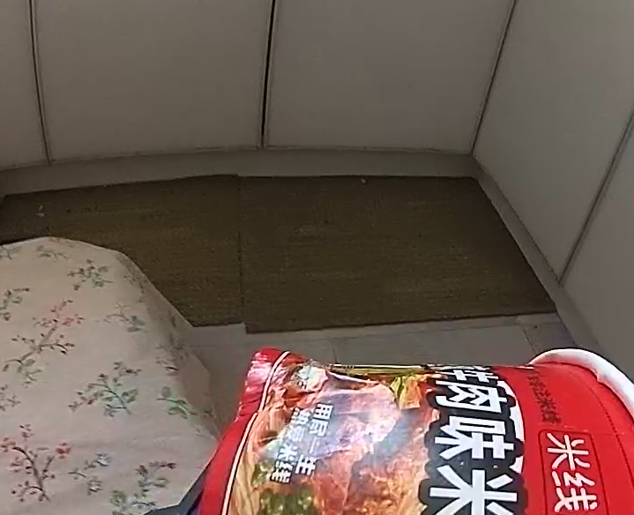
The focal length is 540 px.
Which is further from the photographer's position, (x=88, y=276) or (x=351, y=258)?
(x=351, y=258)

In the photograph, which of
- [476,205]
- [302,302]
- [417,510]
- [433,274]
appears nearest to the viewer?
[417,510]

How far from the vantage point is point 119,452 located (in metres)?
0.313

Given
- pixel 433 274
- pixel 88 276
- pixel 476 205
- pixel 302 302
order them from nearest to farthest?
pixel 88 276 < pixel 302 302 < pixel 433 274 < pixel 476 205

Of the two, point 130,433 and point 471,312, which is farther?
point 471,312

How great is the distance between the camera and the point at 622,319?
0.588m

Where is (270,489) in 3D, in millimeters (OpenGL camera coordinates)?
(-10, -40, -89)

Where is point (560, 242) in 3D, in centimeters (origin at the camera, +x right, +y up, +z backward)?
(34.6, 2.7, -72.6)

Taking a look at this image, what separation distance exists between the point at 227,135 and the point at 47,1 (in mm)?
409

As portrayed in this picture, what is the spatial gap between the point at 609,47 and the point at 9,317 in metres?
0.721

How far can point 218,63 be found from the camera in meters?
0.850

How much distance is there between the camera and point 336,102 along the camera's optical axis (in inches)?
36.63

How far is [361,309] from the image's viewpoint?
791 millimetres

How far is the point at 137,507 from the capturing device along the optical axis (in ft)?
0.942

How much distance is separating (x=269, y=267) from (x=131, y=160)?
0.350 m

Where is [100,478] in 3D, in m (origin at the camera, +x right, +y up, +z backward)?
(-0.140, -0.128, -0.298)

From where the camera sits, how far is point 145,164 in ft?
3.175

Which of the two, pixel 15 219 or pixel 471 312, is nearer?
pixel 471 312

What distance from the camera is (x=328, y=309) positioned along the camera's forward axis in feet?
2.582

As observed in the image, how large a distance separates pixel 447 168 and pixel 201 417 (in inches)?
32.44

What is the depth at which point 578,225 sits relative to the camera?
682 mm

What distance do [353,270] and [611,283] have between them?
0.396 meters

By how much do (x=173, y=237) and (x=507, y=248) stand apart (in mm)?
582
